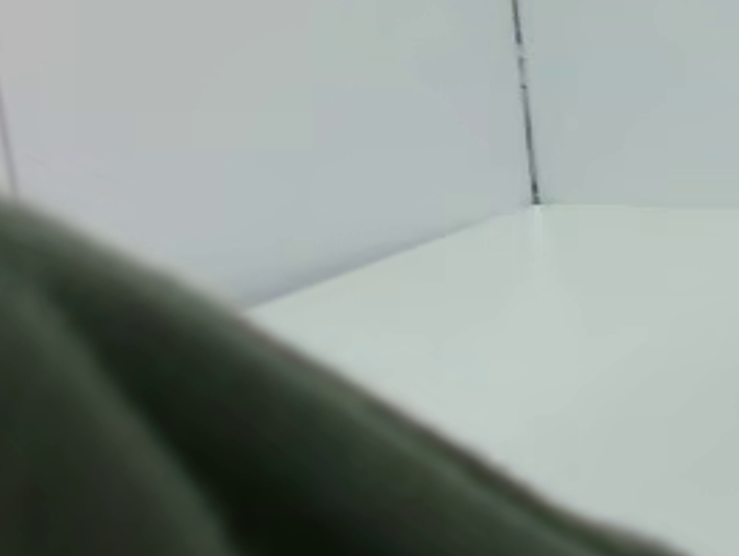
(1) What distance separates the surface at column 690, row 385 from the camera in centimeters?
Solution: ~76.0 centimetres
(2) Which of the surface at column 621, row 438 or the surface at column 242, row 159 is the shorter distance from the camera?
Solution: the surface at column 621, row 438
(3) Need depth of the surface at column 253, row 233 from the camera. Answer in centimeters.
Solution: ~103.4 centimetres
